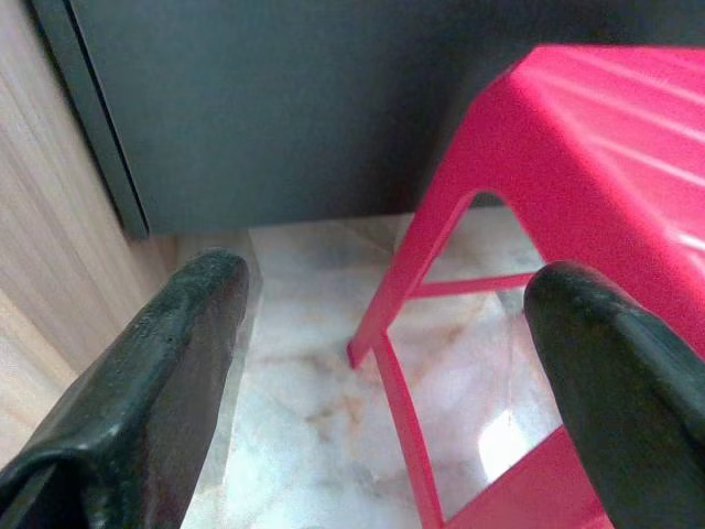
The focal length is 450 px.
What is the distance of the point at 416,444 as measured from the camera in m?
0.433

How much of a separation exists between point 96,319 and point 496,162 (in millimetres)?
332

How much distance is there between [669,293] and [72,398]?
19.7 centimetres

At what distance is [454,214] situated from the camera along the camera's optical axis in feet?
1.096

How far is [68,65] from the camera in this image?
0.287 m

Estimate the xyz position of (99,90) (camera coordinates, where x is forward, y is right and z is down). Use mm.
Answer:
(305, -176, -117)

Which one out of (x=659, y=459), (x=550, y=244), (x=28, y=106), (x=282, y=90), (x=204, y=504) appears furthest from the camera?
(x=204, y=504)

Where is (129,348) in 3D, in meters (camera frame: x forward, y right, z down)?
(0.062, -0.032, 0.012)

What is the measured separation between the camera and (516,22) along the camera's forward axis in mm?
337

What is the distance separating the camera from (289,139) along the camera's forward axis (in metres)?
0.374

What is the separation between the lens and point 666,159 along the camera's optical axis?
22.0 cm

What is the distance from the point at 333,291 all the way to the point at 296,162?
331 mm

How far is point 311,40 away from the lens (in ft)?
1.028

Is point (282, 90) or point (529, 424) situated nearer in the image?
point (282, 90)

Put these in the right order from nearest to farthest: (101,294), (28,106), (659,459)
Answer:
(659,459) < (28,106) < (101,294)

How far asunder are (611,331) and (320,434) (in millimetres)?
530

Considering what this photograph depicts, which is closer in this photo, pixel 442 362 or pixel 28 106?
pixel 28 106

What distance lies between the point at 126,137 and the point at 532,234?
0.972ft

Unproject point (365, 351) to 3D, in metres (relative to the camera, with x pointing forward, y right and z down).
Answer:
(0.566, 0.011, 0.111)

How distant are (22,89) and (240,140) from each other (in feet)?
0.468

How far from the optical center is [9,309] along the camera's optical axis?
0.778ft

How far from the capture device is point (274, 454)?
0.531m

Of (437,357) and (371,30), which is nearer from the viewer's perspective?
(371,30)
